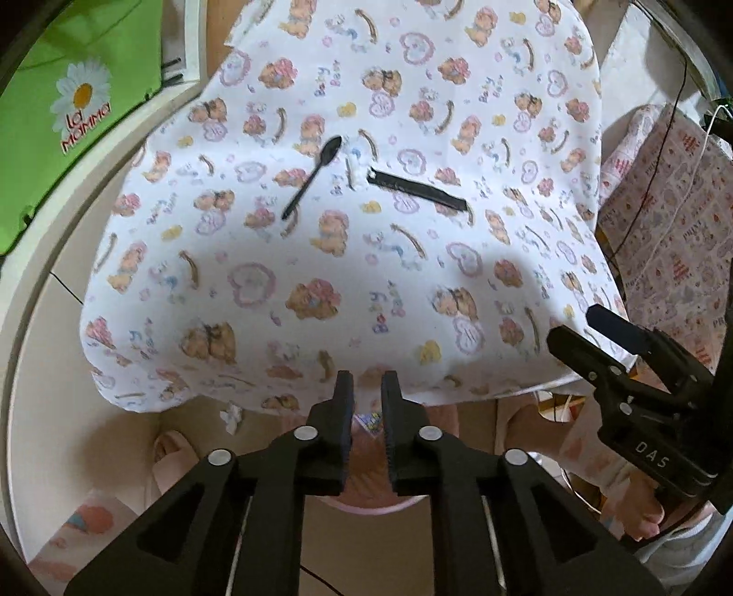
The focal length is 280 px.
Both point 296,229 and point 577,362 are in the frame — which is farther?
point 296,229

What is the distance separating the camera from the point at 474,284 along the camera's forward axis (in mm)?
209

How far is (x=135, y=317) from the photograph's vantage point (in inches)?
5.58

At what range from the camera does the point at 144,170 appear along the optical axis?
0.200 meters

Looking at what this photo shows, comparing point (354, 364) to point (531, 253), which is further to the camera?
point (531, 253)

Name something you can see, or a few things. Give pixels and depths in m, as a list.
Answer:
- crumpled white tissue (232,416): 0.490 m
- pink slipper (172,452): 0.387 m
- pink plastic basket (367,502): 0.306 m

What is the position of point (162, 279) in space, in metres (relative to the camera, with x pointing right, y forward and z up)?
(-0.141, 0.159, 0.018)

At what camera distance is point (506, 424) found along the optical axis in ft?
1.801

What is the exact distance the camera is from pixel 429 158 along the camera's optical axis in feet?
0.889

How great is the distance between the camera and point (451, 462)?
0.208 feet

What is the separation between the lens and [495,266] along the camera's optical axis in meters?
0.224

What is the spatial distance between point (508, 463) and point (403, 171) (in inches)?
10.83

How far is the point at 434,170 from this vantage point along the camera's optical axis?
0.910 feet

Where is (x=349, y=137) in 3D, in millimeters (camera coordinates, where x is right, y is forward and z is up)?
(-15, 247, 169)

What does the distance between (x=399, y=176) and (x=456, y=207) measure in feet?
0.208

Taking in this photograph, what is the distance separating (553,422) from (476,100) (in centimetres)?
55.9

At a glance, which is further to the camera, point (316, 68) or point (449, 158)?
point (449, 158)

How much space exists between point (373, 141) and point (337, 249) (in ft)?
0.461
